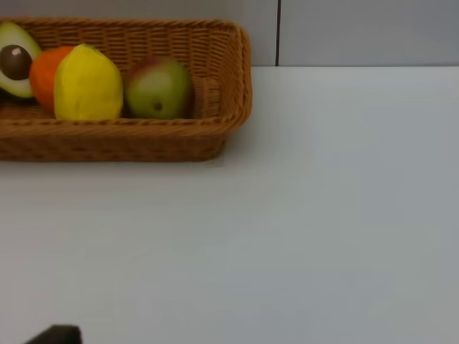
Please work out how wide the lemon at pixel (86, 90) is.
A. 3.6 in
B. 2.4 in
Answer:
B
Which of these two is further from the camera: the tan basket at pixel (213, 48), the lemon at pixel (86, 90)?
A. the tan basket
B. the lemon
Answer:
A
